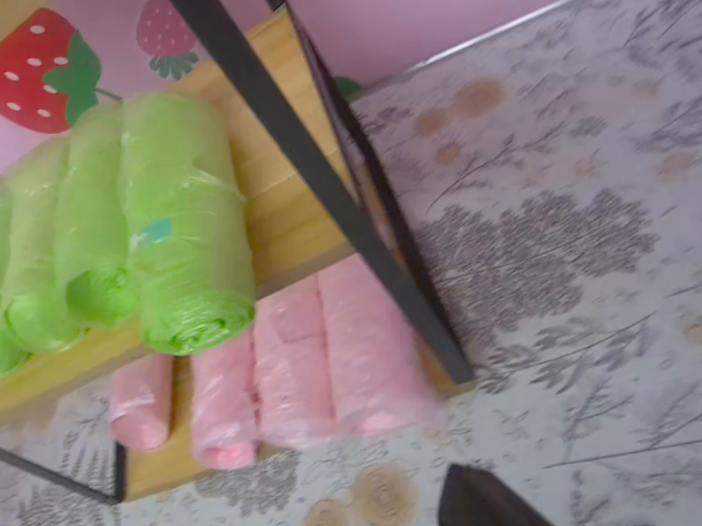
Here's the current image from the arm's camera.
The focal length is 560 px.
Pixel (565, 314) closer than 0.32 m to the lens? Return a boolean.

False

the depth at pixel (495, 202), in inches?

18.4 in.

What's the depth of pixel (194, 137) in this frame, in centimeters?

28.9 cm.

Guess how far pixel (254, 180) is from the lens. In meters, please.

0.314 m.

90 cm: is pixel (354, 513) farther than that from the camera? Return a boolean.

False

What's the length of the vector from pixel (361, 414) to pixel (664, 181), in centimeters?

23.8 cm.

